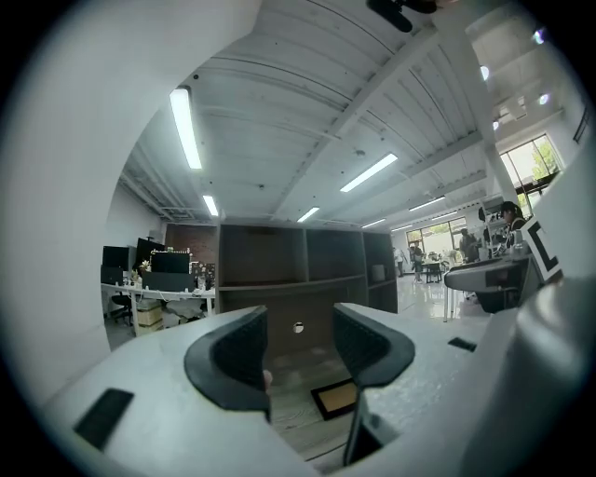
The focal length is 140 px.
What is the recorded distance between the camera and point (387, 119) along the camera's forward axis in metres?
1.377

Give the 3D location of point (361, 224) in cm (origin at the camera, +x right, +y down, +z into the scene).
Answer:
(233.3, -49.0, 488.8)

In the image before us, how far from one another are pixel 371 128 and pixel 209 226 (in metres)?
4.823

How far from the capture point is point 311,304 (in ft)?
2.057

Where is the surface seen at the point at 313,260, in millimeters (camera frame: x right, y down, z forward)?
(74, 112, 675)

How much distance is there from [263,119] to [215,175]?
1607 millimetres

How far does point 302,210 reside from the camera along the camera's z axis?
447.1 centimetres

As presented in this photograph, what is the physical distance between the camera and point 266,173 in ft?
8.564

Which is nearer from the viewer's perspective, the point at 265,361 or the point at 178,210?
the point at 265,361

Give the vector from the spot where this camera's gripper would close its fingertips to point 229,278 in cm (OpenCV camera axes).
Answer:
(-28.1, 10.9, 40.7)

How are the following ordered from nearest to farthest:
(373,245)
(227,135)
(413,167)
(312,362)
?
(312,362), (373,245), (227,135), (413,167)

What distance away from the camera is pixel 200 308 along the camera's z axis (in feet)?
6.851

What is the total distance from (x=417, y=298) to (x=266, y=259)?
14.085 feet

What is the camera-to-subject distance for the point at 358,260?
2.172 feet

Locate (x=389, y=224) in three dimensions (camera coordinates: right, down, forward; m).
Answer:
(3.321, -0.484, 4.572)

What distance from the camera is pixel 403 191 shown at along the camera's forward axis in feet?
10.284

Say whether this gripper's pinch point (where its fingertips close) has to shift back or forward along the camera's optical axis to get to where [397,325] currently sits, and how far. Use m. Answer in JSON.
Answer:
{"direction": "back", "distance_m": 0.055}

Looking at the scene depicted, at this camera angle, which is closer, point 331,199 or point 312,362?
point 312,362

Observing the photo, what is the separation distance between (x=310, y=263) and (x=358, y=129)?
207.0 centimetres

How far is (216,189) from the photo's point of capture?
295.7 cm

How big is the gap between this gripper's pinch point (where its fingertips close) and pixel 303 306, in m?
0.566

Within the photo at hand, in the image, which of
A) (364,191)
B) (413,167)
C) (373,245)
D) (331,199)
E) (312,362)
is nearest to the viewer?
(312,362)

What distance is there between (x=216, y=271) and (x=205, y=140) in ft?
7.375

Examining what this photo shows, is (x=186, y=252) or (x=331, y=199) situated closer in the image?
(x=186, y=252)

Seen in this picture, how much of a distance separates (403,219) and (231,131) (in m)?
5.411

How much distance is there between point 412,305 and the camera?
2612 mm

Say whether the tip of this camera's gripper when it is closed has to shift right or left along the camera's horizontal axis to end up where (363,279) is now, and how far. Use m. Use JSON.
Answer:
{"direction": "right", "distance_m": 0.303}
